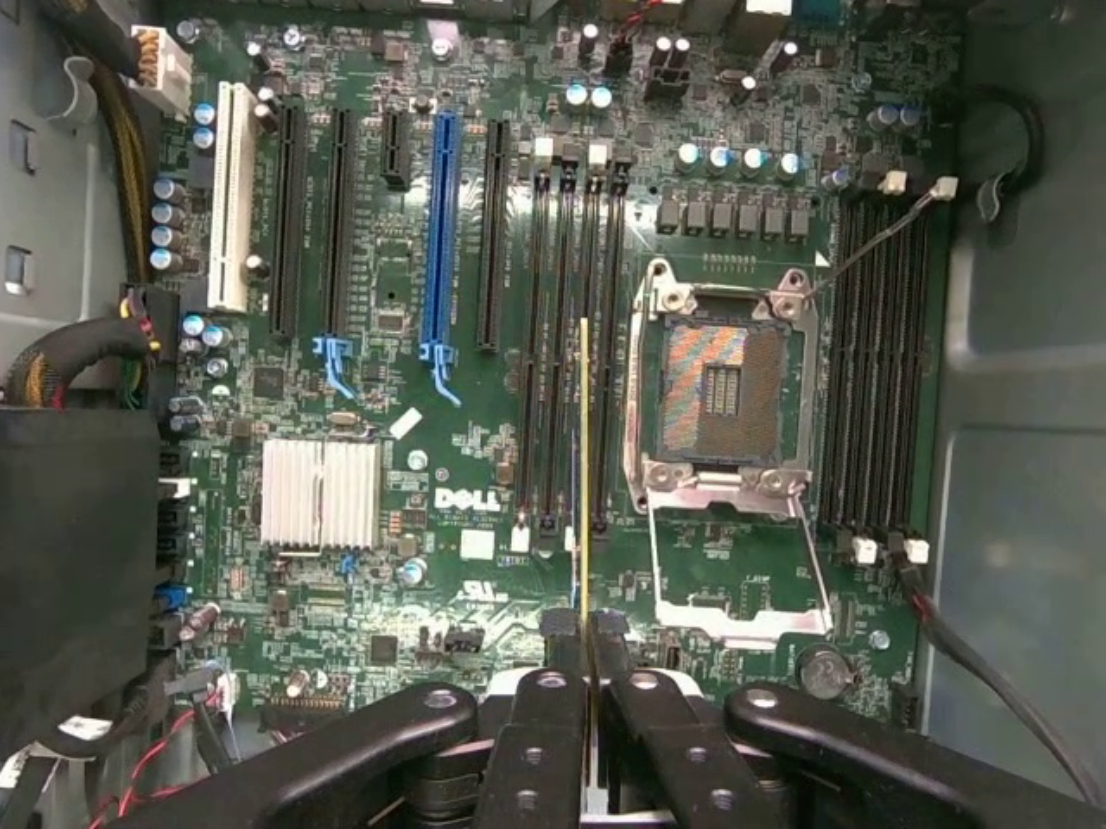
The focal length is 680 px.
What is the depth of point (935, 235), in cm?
27.8
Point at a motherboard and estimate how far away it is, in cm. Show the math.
Location: (515, 370)
Edge pixels: (181, 368), (936, 362)
Size in pixels = √((936 − 181)² + (368 − 362)²) = 755 px
Real size ≈ 30.9 cm
Distance = focal length × real size / size in pixels = 680 × 30.9 / 755 = 27.8 cm
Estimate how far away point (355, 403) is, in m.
0.275
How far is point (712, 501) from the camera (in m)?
0.270
